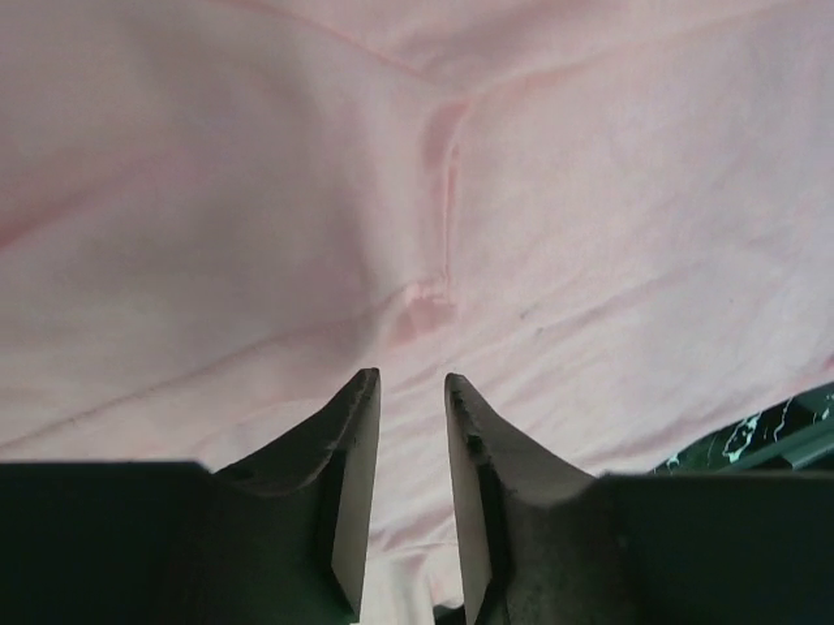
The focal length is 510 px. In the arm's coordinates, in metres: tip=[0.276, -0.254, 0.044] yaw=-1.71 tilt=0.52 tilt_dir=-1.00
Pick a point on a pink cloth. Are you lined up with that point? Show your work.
Pink cloth: at (563, 202)
Going straight down, the gripper lands at: (377, 331)
Error right in the image ≈ 0.068 m
Error up in the image ≈ 0.038 m
Image right, in the arm's axes = (cos(yaw), sin(yaw)) = (cos(-1.71), sin(-1.71)) = (-0.139, -0.990)
Image up, in the arm's axes = (-sin(yaw), cos(yaw)) = (0.990, -0.139)
Move = error right × image right + error up × image up = 0.068 × (-0.139, -0.990) + 0.038 × (0.990, -0.139) = (0.028, -0.073) m
New position = tip + move = (0.276, -0.254) + (0.028, -0.073) = (0.304, -0.327) m
Length of the move = √(0.028² + (-0.073)²) = 0.078 m
Lined up (within 0.02 m)? 0.078 ≥ 0.02, so no
